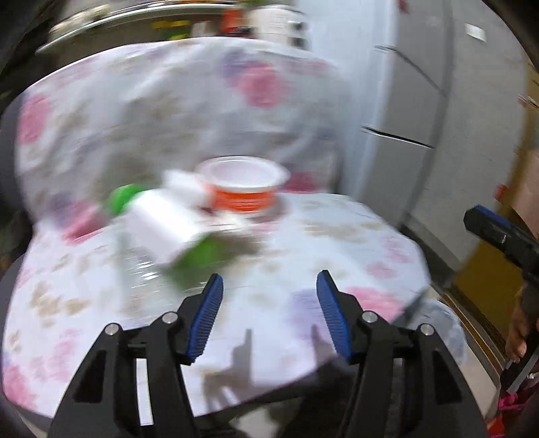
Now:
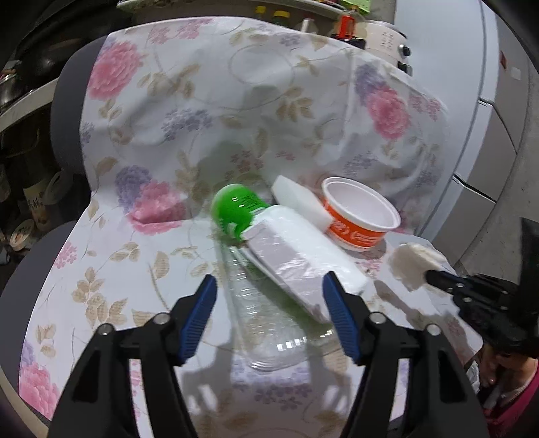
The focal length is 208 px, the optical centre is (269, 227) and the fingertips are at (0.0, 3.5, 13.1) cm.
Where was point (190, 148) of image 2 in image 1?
[93, 166]
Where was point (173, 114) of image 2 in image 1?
[76, 143]
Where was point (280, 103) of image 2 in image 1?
[154, 108]
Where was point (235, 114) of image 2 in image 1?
[120, 129]
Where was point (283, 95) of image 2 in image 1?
[155, 101]
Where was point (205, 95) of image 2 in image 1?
[96, 121]
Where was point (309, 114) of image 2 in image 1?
[181, 110]
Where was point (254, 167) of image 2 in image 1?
[145, 168]
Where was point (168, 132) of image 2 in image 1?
[76, 158]
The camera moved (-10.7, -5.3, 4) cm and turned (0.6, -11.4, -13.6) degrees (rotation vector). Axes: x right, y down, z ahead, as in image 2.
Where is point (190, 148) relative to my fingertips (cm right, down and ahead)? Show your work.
Match in image 1: (93, 166)
Lens distortion: too large to triangulate
Depth ≈ 27.2 cm
Right of the camera ≈ -11.5 cm
Down from the camera ≈ -11.5 cm
Offset = (right, down, depth) - fingertips = (-11.5, -11.5, 27.2) - (0.0, 3.5, 13.1) = (-11.5, -15.0, 14.1) cm
Between the fingers? no
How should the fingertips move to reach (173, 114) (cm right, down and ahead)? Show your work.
Match in image 1: (76, 143)
Lens distortion: too large to triangulate
Depth ≈ 24.3 cm
Right of the camera ≈ -13.7 cm
Down from the camera ≈ -16.2 cm
Offset = (right, down, depth) - fingertips = (-13.7, -16.2, 24.3) - (0.0, 3.5, 13.1) = (-13.7, -19.7, 11.2) cm
Between the fingers? no
